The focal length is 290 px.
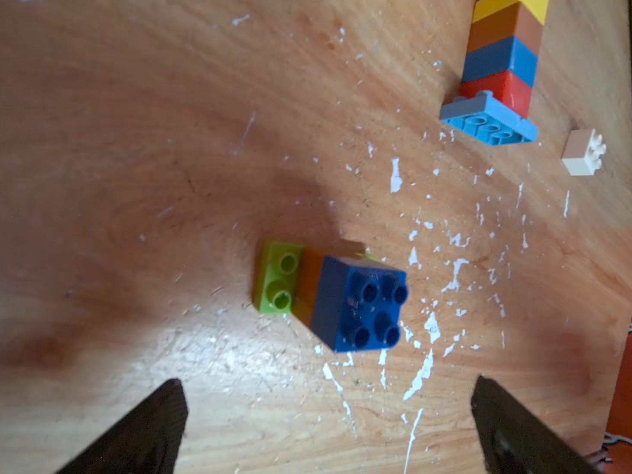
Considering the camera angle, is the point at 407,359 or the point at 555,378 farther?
the point at 555,378

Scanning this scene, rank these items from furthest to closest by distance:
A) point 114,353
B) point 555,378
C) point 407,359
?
point 555,378 → point 407,359 → point 114,353

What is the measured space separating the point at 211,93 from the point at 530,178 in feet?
0.896

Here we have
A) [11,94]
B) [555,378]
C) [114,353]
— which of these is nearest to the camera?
[11,94]

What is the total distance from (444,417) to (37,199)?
0.928 feet

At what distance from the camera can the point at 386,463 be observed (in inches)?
8.19

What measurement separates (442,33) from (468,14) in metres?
0.031

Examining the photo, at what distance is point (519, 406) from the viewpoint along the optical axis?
7.6 centimetres

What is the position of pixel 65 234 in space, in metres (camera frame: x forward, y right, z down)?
(0.104, -0.086, -0.001)

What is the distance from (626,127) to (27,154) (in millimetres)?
578

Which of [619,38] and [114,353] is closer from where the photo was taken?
[114,353]

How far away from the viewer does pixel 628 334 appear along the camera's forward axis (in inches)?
20.36

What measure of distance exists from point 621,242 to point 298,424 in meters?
0.527

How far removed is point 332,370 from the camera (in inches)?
6.77

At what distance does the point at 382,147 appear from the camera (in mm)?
167

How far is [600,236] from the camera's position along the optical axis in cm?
36.4

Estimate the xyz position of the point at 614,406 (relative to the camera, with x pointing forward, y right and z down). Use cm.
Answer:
(51.8, 54.3, 28.9)

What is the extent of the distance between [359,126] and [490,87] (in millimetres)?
92

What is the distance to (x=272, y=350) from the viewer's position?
15.1cm

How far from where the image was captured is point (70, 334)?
10.9cm

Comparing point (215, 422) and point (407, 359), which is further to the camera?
point (407, 359)

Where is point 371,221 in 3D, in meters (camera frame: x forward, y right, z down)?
(0.170, 0.033, -0.009)

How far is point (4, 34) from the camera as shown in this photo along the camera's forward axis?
89mm
